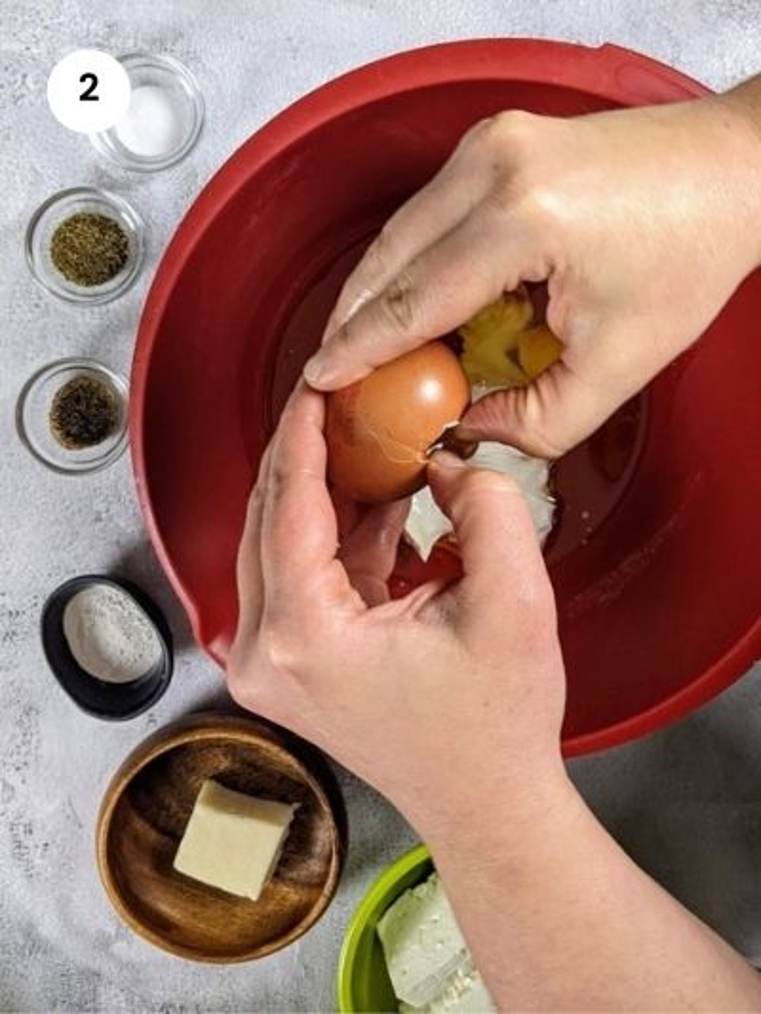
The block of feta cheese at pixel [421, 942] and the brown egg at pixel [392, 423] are twenty-three centimetres apart.
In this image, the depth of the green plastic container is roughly seventy-five centimetres.
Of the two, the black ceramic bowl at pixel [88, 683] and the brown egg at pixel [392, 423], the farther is the black ceramic bowl.
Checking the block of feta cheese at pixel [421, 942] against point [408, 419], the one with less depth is point [408, 419].
